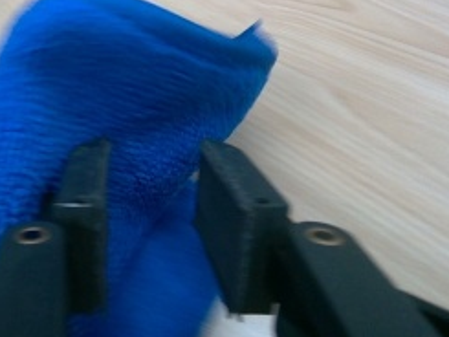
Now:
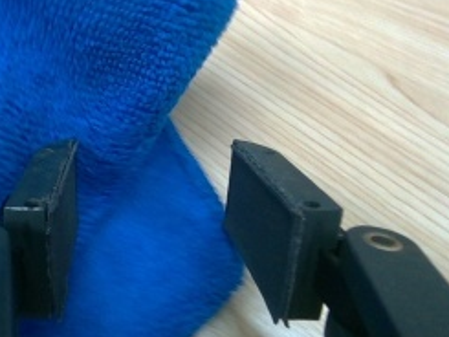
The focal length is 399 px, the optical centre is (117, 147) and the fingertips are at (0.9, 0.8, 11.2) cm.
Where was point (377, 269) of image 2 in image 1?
[319, 263]
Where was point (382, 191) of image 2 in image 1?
[334, 199]
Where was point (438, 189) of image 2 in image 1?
[383, 195]
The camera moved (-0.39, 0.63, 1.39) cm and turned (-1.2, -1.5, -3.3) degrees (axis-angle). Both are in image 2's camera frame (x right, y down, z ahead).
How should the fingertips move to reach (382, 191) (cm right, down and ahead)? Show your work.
Match in image 1: (334, 199)
Lens distortion: small
Without the rotation = (334, 199) rotated by (1.2, 1.5, 3.3) degrees = (344, 204)
Parallax in x = 344 - 382 = -38 px
Pixels from centre = 344 - 117 = 227 px
Depth = (focal length × move right - pixels from centre × move ahead) / parallax = (399 × (-0.39) - 227 × 1.39) / (-38) = (-155.61 - 315.53) / (-38) = -471.14 / (-38) = 12.4 cm
Right of the camera = (x - centre x) × depth / focal length = (382 - 117) × 12.4 / 399 = 8.2 cm
Down from the camera = (y - centre y) × depth / focal length = (191 - 147) × 12.4 / 399 = 1.4 cm
From the fingertips = (right, down, depth) - fingertips = (8.2, 1.4, 12.4) - (0.9, 0.8, 11.2) = (7.3, 0.6, 1.2) cm
If I closed now, would that point be between the fingertips? no
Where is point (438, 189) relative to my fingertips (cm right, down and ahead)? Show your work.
Match in image 1: (383, 195)
Lens distortion: small
Without the rotation = (383, 195) rotated by (1.2, 1.5, 3.3) degrees = (395, 203)
Parallax in x = 395 - 438 = -43 px
Pixels from centre = 395 - 117 = 278 px
Depth = (focal length × move right - pixels from centre × move ahead) / parallax = (399 × (-0.39) - 278 × 1.39) / (-43) = (-155.61 - 386.42) / (-43) = -542.03 / (-43) = 12.6 cm
Right of the camera ≈ 10.3 cm
Down from the camera ≈ 1.3 cm
From the fingertips = (right, down, depth) - fingertips = (10.3, 1.3, 12.6) - (0.9, 0.8, 11.2) = (9.4, 0.5, 1.4) cm
If I closed now, would that point be between the fingertips? no
